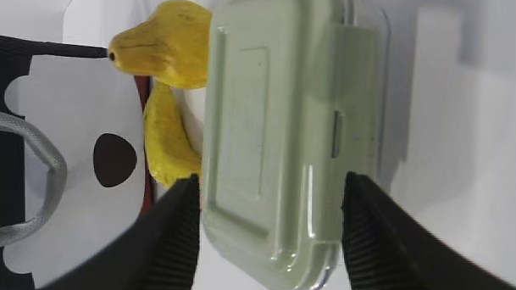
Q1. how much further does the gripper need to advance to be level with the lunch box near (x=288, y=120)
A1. ~5.3 cm

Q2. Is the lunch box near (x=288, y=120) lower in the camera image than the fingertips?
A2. no

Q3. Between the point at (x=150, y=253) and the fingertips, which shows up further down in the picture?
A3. the point at (x=150, y=253)

